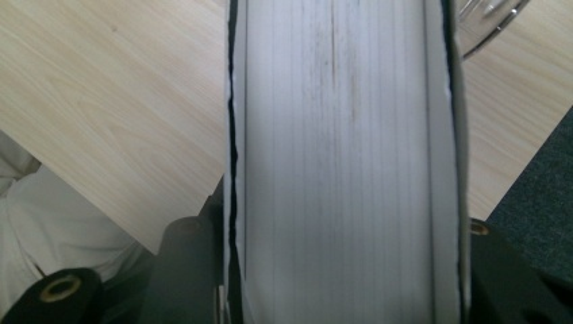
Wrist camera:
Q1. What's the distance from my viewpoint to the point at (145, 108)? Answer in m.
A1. about 0.288 meters

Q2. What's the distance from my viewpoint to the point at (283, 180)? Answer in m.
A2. about 0.064 meters

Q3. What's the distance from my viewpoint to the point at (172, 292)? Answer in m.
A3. about 0.056 meters

